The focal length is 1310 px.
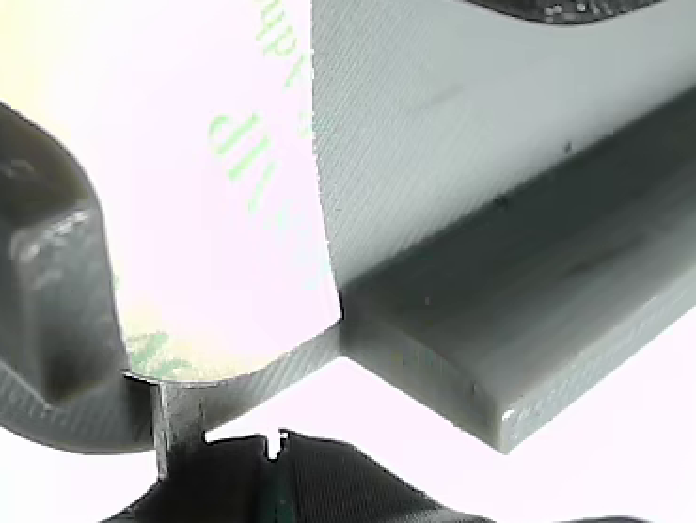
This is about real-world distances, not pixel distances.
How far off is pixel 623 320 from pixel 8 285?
73 mm

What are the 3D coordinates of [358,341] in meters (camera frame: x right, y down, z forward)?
(0.001, 0.008, 0.128)

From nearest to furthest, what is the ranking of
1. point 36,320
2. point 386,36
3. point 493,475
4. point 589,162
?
point 36,320
point 386,36
point 589,162
point 493,475

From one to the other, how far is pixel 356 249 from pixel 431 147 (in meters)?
0.013

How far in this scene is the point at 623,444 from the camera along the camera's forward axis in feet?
1.080

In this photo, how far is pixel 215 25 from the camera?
0.325 ft

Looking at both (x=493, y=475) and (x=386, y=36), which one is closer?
(x=386, y=36)

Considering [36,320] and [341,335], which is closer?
[36,320]

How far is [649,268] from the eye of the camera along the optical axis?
0.437 feet

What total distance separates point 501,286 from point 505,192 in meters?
0.016

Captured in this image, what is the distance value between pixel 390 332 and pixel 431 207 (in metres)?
0.015

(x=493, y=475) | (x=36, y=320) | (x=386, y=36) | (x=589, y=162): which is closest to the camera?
(x=36, y=320)

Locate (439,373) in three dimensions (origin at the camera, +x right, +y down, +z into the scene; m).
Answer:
(0.008, 0.010, 0.121)

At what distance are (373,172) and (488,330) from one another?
18 mm

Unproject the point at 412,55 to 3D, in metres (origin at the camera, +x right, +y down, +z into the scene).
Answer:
(0.006, -0.019, 0.120)

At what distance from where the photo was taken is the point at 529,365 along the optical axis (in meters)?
0.120

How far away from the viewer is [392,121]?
122 mm

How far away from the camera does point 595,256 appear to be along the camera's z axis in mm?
133

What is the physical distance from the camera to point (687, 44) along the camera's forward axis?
6.18 inches

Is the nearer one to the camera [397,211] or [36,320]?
[36,320]

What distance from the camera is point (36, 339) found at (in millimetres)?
72

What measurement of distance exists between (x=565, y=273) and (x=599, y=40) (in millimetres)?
29

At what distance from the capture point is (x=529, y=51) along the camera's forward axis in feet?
0.437
